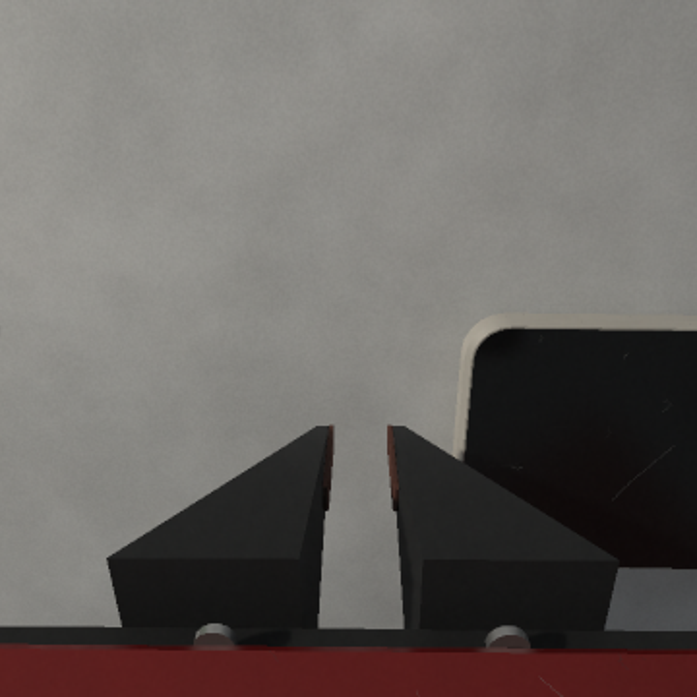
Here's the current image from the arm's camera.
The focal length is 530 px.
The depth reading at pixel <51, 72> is 11.9cm.
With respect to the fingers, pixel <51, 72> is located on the left.
